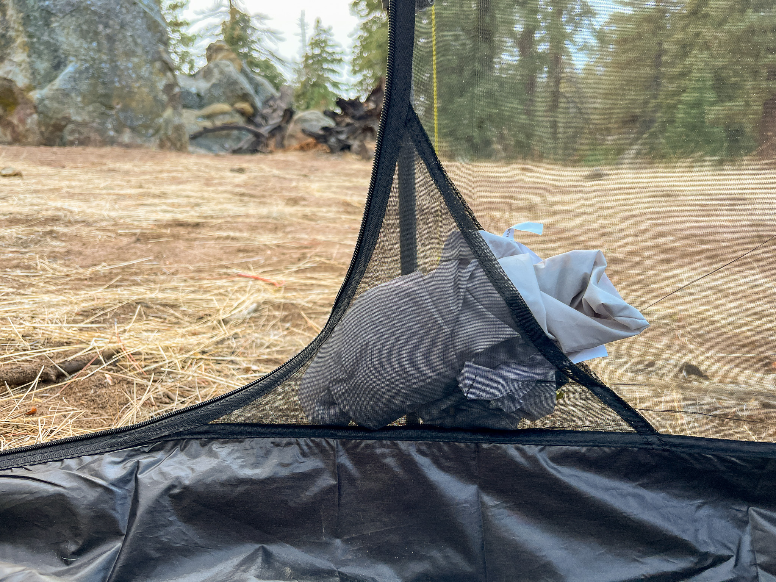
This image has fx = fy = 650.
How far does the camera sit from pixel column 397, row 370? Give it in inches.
23.4

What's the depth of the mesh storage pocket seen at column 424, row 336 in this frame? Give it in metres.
0.592

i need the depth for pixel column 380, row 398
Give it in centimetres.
60.3

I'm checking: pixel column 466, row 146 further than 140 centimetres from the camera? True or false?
false

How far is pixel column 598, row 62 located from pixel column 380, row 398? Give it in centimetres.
36.1

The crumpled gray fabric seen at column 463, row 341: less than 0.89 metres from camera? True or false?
true

